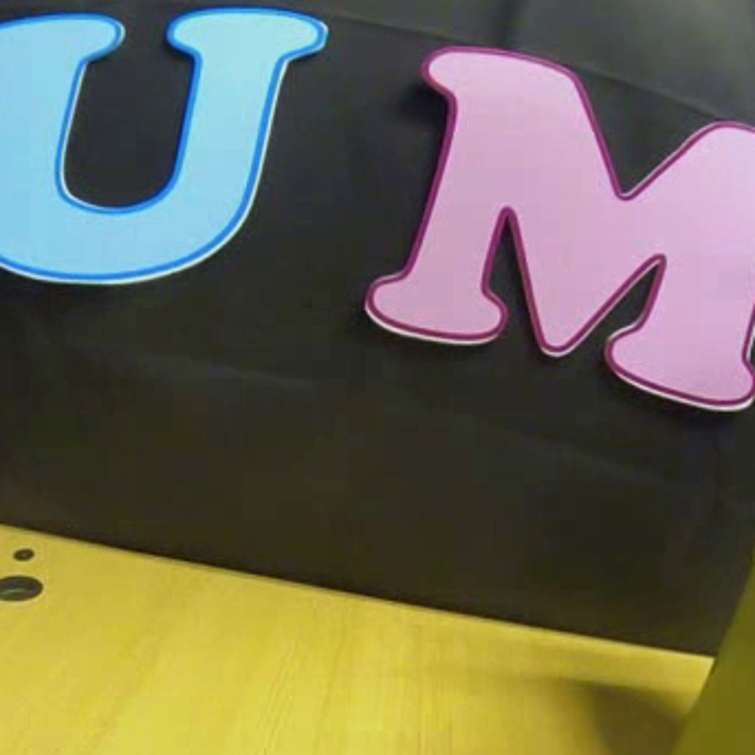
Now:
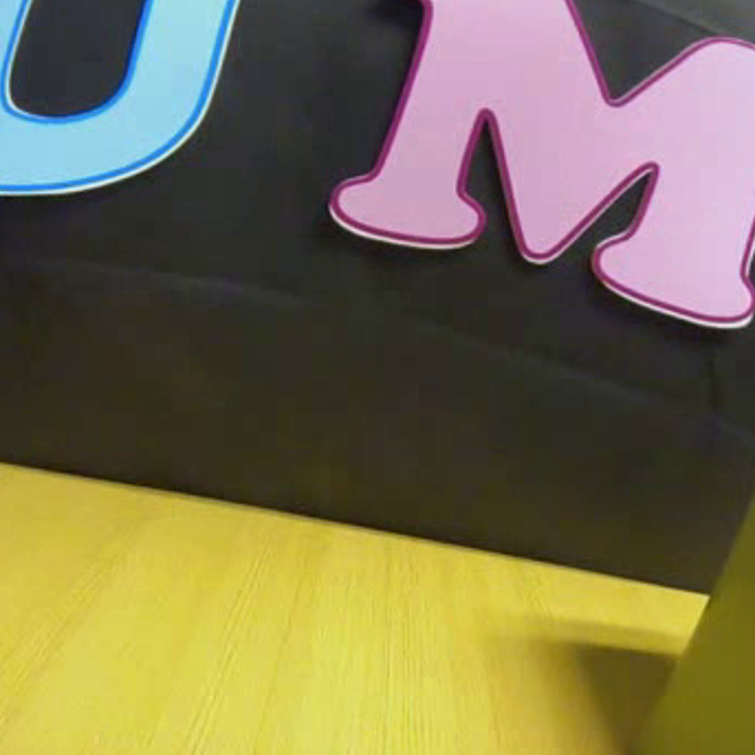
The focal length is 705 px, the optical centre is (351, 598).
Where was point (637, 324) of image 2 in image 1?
[647, 410]
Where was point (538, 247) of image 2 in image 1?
[555, 341]
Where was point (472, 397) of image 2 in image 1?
[495, 479]
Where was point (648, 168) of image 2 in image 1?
[656, 260]
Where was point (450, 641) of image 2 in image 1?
[475, 705]
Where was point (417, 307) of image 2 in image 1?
[445, 397]
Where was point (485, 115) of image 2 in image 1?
[506, 213]
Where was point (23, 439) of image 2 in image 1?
[73, 513]
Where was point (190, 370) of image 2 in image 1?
[234, 453]
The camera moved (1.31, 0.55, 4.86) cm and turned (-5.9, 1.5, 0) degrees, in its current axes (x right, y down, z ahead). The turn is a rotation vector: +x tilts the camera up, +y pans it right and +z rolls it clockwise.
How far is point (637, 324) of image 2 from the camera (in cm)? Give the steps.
Same point in image 1: (647, 410)
Lens distortion: too large to triangulate
Estimated depth ≈ 51.3 cm
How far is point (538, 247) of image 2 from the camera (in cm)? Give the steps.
Same point in image 1: (555, 341)
Lens distortion: too large to triangulate
Estimated depth ≈ 47.8 cm
